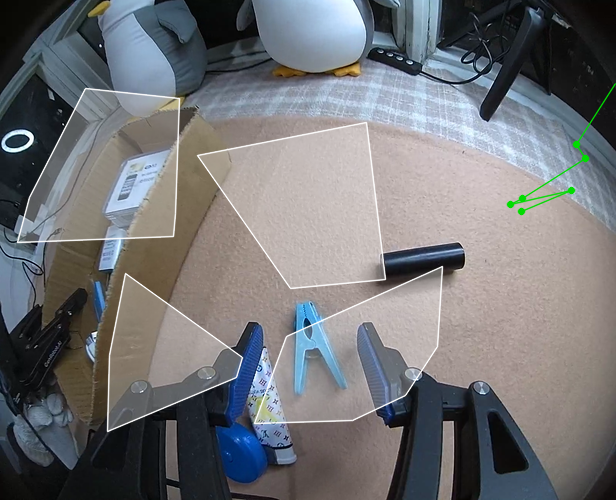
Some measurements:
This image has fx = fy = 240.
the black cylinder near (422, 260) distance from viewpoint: 13 cm
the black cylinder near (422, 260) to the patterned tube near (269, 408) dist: 13 cm
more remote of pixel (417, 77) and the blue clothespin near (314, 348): Pixel (417, 77)
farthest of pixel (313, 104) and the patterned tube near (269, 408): Pixel (313, 104)
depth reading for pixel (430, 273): 13 cm
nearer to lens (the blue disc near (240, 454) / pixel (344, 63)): The blue disc near (240, 454)
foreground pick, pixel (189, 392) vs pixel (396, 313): Pixel (189, 392)
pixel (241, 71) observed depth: 25 cm
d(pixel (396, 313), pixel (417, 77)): 26 cm
